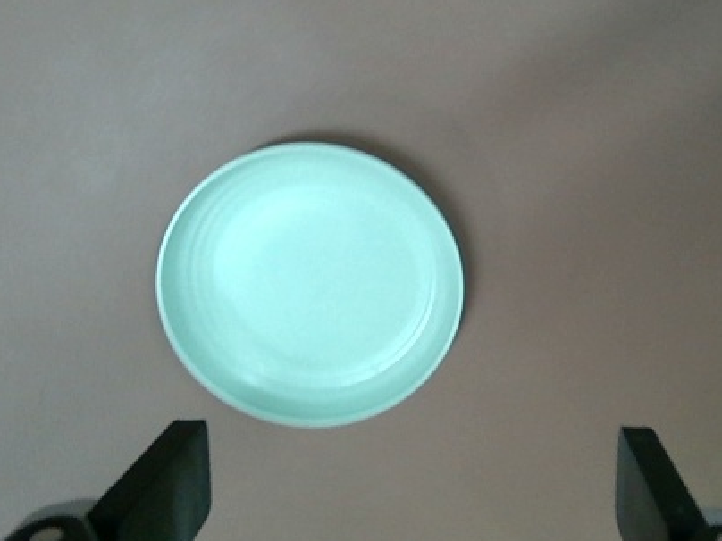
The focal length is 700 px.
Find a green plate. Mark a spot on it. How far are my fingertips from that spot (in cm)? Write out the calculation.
Where the fingertips would meet: pixel (414, 462), depth: about 16.4 cm
Green plate: pixel (311, 274), depth: about 47.6 cm
Forward = object depth - fingertip depth = 47.6 - 16.4 = 31.2 cm
Right of the fingertips: about -9.0 cm
Down from the fingertips: about -1.2 cm
Straight-line distance = sqrt(forward^2 + right^2 + down^2) = sqrt(31.2^2 + (-9.0)^2 + (-1.2)^2) = 32.5 cm
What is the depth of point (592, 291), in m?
0.498
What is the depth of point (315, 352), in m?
0.492
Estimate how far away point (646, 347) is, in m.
0.513
